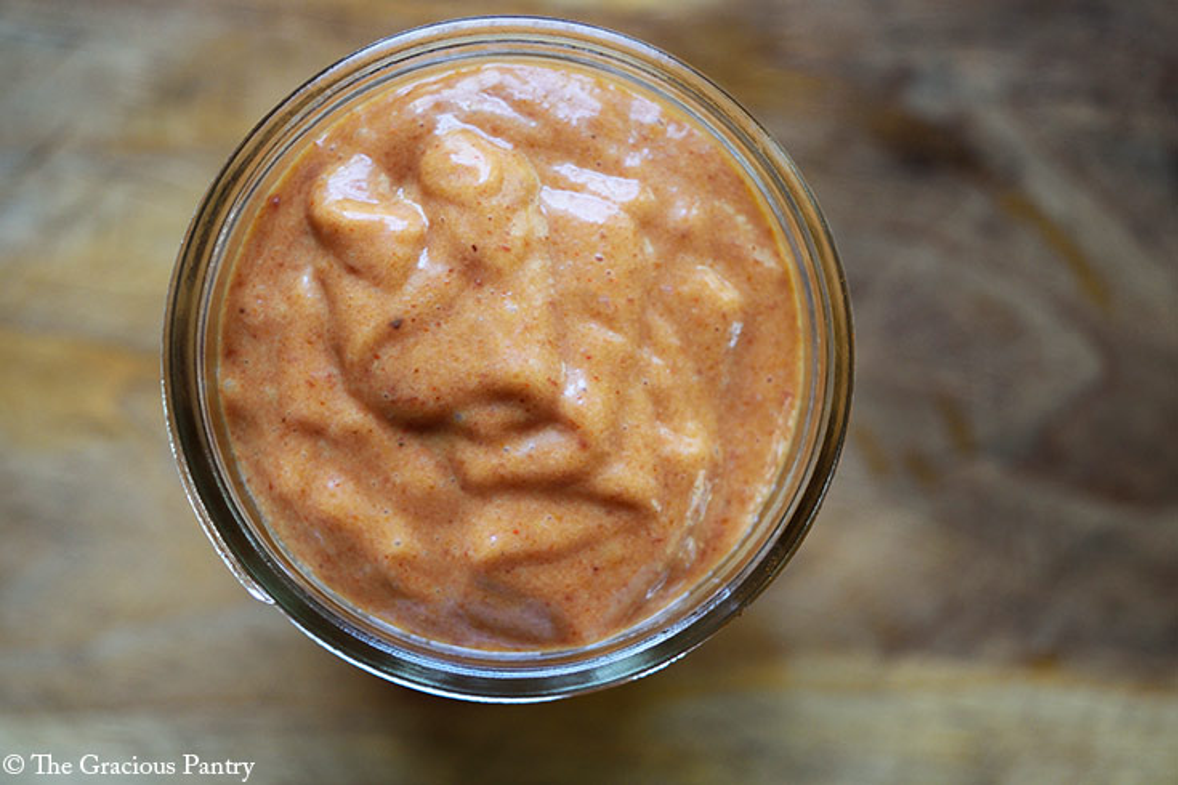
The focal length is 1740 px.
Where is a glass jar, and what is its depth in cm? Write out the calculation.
Pixel: (383, 638)
Opposite edges: (167, 354), (850, 388)
Size in pixels = sqrt((850 - 167)^2 + (388 - 354)^2) = 684 px
Physical size: about 8.7 cm
Distance = focal length * physical size / size in pixels = 1740 * 8.7 / 684 = 22.1 cm
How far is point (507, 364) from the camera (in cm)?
20.6
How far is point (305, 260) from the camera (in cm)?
21.3
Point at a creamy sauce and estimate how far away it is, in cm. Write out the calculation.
Pixel: (512, 356)
Opposite edges: (406, 630), (617, 82)
Size in pixels = sqrt((617 - 406)^2 + (630 - 82)^2) = 587 px
Physical size: about 7.1 cm
Distance = focal length * physical size / size in pixels = 1740 * 7.1 / 587 = 21.0 cm
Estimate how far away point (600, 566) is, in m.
0.213
